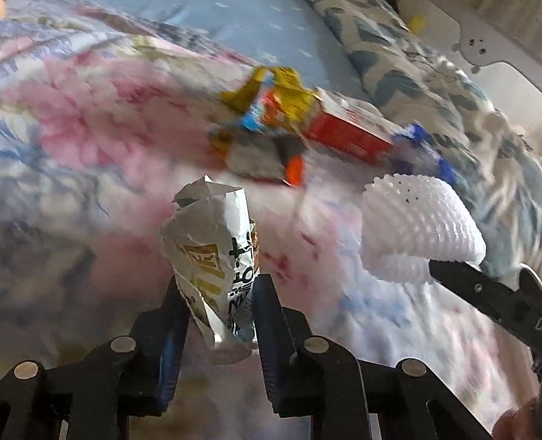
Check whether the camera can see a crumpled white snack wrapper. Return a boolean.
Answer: True
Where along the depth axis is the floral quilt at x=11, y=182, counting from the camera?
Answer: 0.135 m
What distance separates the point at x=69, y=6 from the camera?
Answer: 0.377 m
